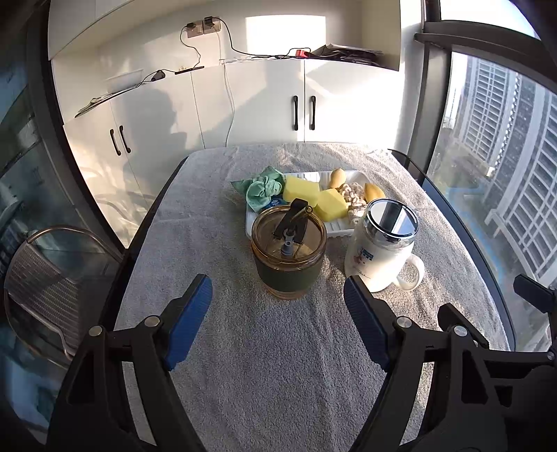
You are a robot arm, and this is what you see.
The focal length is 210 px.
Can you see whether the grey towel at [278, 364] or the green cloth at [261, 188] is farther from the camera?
Between the grey towel at [278, 364] and the green cloth at [261, 188], the greater distance from the camera belongs to the green cloth.
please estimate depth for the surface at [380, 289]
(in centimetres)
The surface at [380, 289] has a depth from the camera of 28.4 centimetres.
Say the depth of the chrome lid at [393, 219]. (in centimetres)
Along the camera's viewing axis, the chrome lid at [393, 219] is 23.6 centimetres out.
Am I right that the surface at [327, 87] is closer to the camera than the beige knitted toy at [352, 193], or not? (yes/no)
no
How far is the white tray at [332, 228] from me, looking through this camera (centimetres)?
The white tray at [332, 228] appears at a camera distance of 39.2 centimetres.
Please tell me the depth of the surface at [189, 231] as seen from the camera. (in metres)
The surface at [189, 231] has a depth from the camera of 0.401 metres.
